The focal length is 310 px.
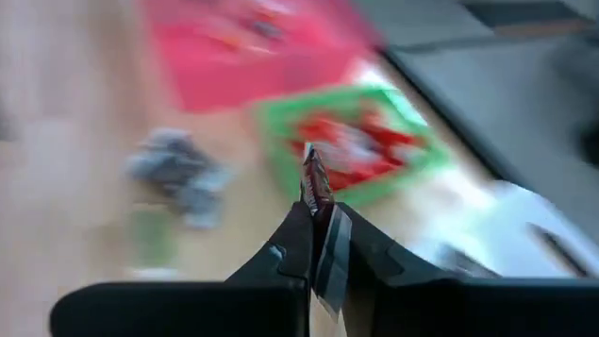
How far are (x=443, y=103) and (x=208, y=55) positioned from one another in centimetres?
30.9

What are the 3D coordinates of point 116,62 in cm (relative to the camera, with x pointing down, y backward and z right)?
(-12.2, -35.0, -21.1)

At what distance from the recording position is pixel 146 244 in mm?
246

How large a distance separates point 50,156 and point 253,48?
0.859 ft

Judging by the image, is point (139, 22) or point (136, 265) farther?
point (139, 22)

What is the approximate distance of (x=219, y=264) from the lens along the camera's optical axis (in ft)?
0.82

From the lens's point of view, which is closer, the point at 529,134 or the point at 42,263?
the point at 42,263

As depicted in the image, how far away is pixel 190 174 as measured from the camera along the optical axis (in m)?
0.28

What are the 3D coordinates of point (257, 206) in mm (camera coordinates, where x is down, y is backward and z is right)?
(35, -285, -39)

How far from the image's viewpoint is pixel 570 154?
1759 millimetres

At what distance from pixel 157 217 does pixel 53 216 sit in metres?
0.08

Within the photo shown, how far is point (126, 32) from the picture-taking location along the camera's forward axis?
382mm

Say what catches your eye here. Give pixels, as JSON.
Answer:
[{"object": "thin candy wrapper", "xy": [313, 183]}]

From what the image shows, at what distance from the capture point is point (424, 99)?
421mm

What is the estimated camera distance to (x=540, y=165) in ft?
5.44

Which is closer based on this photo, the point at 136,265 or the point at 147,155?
the point at 136,265

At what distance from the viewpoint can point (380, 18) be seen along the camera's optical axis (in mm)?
2203

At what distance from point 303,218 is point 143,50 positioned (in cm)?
37.3
